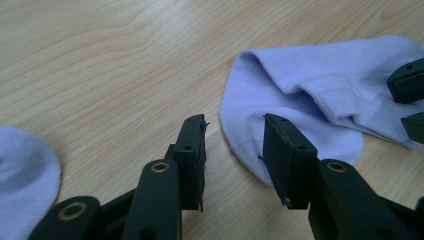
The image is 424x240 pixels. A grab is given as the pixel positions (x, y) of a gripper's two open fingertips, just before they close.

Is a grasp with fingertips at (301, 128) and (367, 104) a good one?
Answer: Yes

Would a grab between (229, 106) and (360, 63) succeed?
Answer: No

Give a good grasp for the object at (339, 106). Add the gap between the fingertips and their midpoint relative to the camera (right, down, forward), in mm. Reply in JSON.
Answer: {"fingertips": [[227, 64], [375, 104]], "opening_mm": 87, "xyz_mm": [51, -21, 127]}

